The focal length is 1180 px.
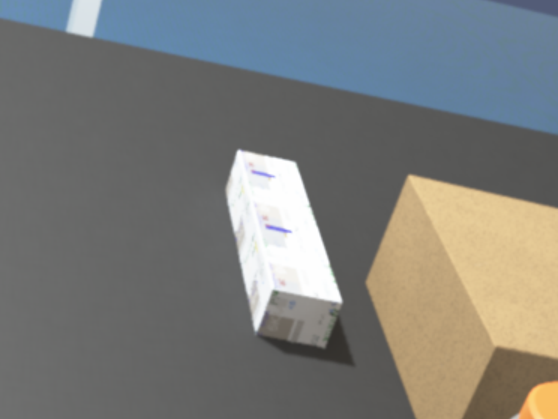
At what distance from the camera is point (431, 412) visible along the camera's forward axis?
678 mm

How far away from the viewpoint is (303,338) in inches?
28.82

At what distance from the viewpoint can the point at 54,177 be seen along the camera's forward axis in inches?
32.77

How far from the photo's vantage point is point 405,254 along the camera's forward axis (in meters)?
0.77

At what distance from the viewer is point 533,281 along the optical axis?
705mm
